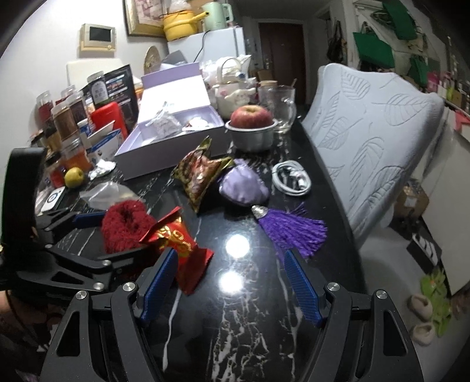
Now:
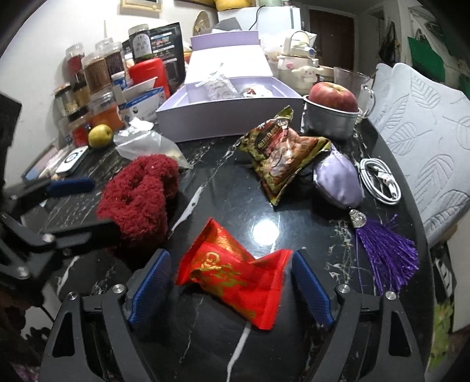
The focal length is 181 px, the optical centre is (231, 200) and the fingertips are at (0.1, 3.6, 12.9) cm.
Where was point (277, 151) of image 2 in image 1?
[194, 175]
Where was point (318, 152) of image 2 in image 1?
[222, 169]
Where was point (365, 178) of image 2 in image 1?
[275, 179]
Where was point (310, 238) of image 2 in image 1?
[221, 231]
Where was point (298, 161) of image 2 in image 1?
[208, 179]
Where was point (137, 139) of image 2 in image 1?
[102, 190]
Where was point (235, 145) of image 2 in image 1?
[171, 174]
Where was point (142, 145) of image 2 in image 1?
[106, 194]
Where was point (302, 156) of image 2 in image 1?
[210, 175]
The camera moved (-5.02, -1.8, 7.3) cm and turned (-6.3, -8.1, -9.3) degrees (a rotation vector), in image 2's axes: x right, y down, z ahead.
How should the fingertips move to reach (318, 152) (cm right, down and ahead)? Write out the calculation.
Same point in image 1: (222, 169)
Lens distortion: too large to triangulate
Estimated depth ~ 14.2 cm
Right of the camera ~ 7.7 cm
Down from the camera ~ -4.2 cm
From the fingertips = (right, down, depth) - fingertips = (7.7, -4.2, 14.2) - (0.1, 3.6, 12.9) = (7.6, -7.8, 1.3) cm
Between the fingers? no
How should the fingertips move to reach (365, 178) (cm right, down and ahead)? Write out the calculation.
Same point in image 1: (275, 179)
Lens distortion: too large to triangulate
Estimated depth ~ 16.5 cm
Right of the camera ~ 15.5 cm
Down from the camera ~ -2.5 cm
From the fingertips = (right, down, depth) - fingertips = (15.5, -2.5, 16.5) - (0.1, 3.6, 12.9) = (15.4, -6.1, 3.6) cm
Between the fingers? no
